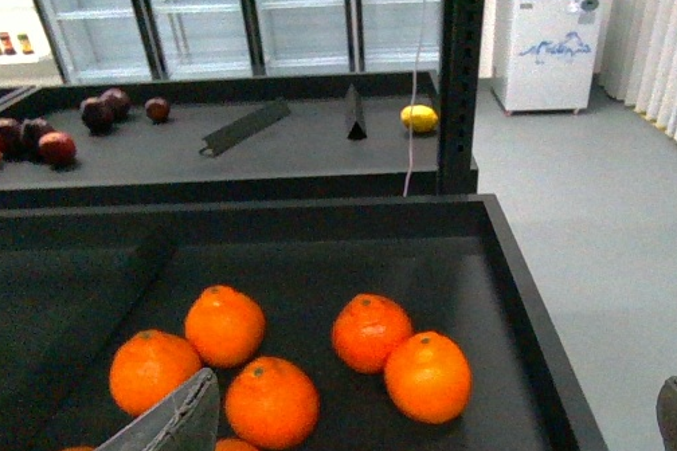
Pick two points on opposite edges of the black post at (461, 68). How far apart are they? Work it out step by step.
Actual size ≈ 5.6 cm
Opposite edges: (441, 67), (477, 69)
Size in pixels = √((477 − 441)² + (69 − 67)²) = 36 px
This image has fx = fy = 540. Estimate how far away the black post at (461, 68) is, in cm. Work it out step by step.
Distance = focal length × actual size ÷ size in pixels = 540 × 5.6 ÷ 36 = 84.0 cm
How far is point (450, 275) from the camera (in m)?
0.847
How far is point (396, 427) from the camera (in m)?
0.589
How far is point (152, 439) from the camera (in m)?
0.078
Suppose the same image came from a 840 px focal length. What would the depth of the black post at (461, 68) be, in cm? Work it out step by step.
Distance = focal length × actual size ÷ size in pixels = 840 × 5.6 ÷ 36 = 130.7 cm
